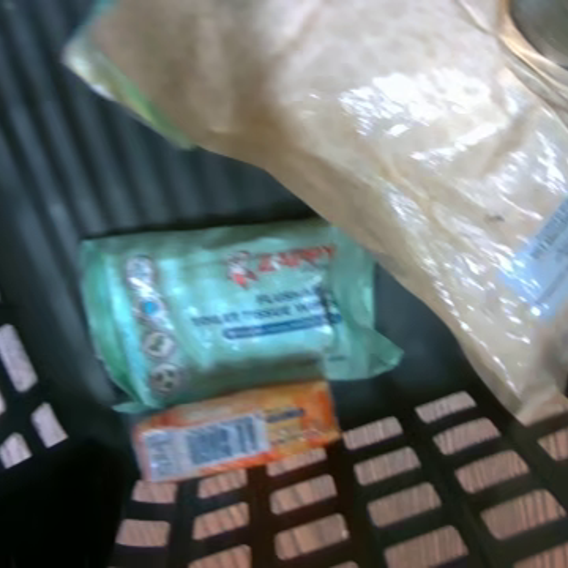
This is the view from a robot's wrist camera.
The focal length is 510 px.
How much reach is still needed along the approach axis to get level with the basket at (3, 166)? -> 13.1 cm.
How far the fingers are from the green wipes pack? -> 13.0 cm.
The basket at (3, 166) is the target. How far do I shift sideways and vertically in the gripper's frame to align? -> 13.9 cm to the left; 2.6 cm up.
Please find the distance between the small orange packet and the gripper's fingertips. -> 10.9 cm.
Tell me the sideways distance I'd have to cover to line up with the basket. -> 13.9 cm to the left.
